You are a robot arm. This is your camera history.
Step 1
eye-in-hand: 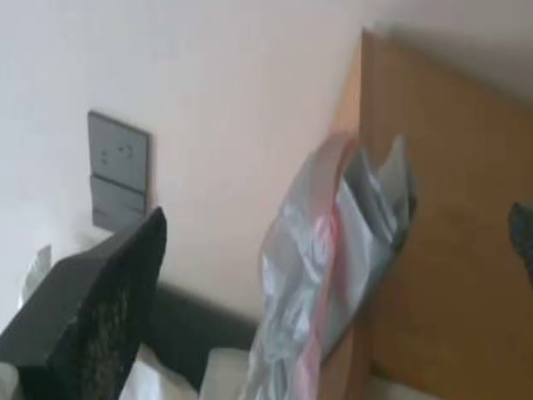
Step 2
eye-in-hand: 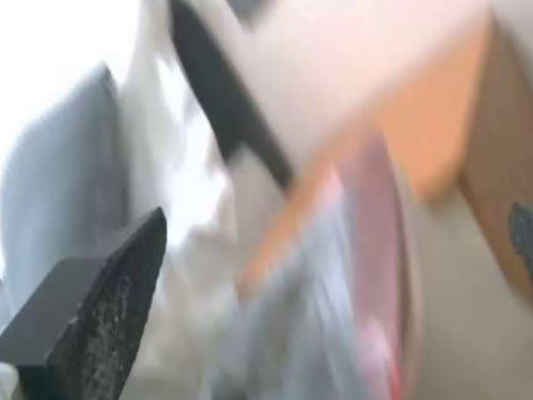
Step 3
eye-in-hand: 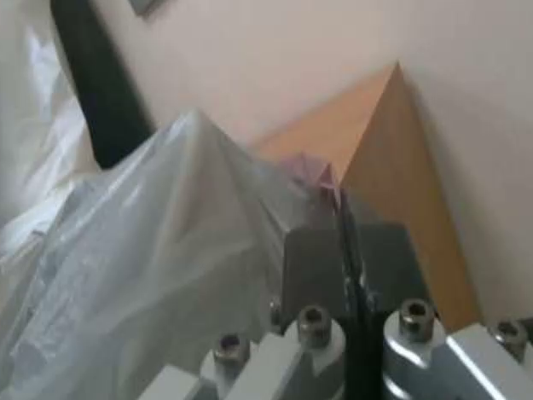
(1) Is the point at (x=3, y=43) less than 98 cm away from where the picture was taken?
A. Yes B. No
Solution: A.
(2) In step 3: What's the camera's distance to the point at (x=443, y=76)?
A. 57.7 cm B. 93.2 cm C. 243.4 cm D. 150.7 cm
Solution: A.
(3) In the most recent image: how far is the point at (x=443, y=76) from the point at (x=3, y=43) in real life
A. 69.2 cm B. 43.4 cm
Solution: A.
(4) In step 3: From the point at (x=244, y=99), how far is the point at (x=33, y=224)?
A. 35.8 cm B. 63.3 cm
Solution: A.
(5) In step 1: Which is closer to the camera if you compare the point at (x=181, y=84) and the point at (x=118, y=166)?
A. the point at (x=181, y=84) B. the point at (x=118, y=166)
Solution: A.
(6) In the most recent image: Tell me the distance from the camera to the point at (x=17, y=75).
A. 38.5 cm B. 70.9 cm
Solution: B.
